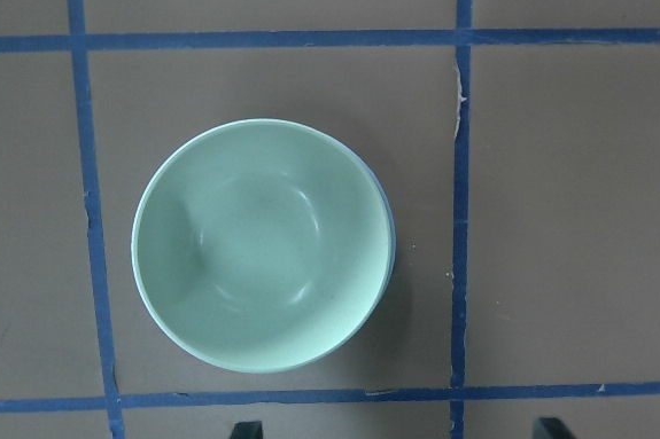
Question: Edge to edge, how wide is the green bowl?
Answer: 13.7 cm

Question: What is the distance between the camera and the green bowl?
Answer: 33.8 cm

